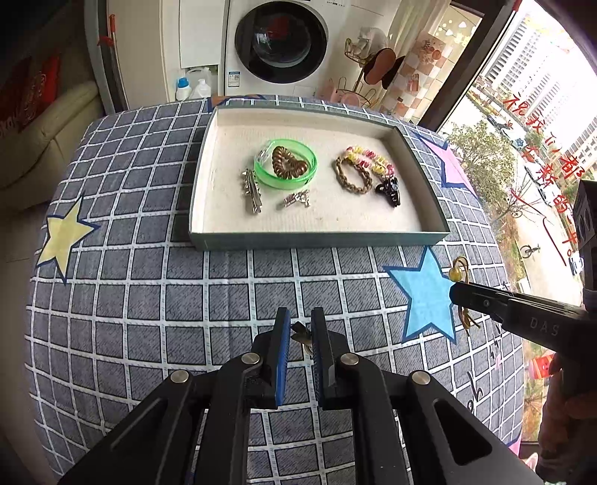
Comparing how far the spot at <327, 68> and the spot at <267, 274> are from the camera, the farther is the spot at <327, 68>.
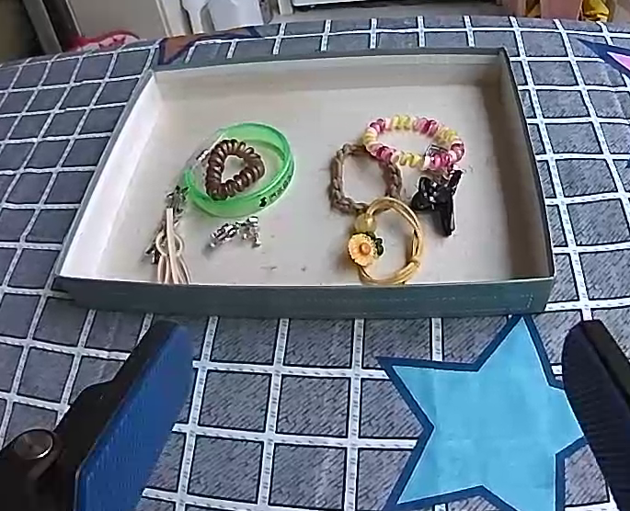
Comparing how far the spot at <101, 284> and the spot at <335, 55> are from the camera, the farther is the spot at <335, 55>.
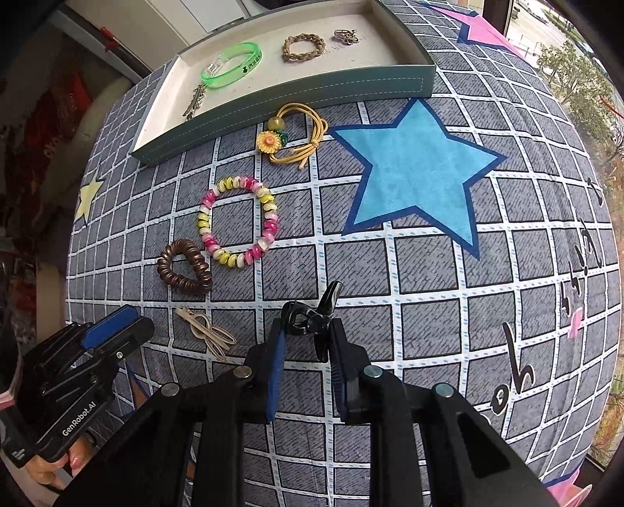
Comparing how far the spot at <254, 392> and the spot at <142, 259> are from the camera, the farther is the spot at <142, 259>.
